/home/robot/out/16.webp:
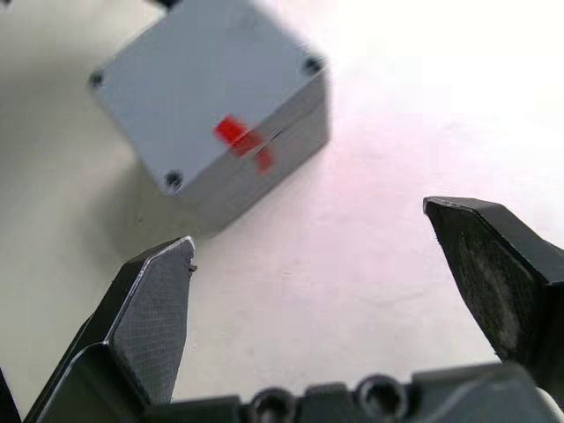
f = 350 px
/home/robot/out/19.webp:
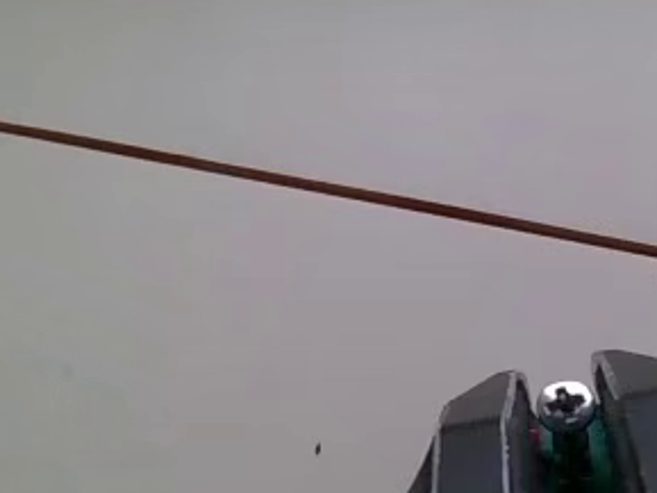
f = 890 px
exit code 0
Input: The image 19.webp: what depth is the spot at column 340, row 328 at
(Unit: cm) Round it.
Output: 15
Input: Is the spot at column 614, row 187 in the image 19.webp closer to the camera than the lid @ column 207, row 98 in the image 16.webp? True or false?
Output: False
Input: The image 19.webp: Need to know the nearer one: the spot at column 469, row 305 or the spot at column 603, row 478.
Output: spot at column 603, row 478
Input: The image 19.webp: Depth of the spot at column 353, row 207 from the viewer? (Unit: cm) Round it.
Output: 16
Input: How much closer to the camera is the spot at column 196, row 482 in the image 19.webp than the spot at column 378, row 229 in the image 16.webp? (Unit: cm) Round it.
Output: 3
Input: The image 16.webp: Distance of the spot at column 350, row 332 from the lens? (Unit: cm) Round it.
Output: 15
